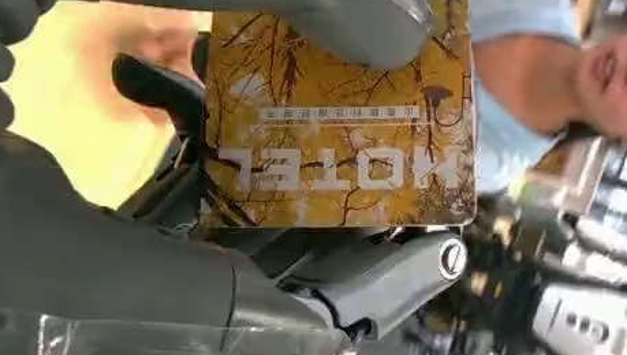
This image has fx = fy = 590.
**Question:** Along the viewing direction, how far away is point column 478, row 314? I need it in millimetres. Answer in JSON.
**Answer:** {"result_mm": 1949}

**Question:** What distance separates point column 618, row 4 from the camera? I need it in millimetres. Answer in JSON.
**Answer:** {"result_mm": 2855}

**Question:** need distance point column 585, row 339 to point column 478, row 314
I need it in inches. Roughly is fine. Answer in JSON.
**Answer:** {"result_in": 14}

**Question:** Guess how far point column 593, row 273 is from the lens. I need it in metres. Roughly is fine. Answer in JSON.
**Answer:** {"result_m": 1.87}

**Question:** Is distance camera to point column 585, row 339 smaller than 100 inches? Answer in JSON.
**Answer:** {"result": true}

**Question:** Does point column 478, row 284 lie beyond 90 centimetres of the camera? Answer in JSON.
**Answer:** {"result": true}

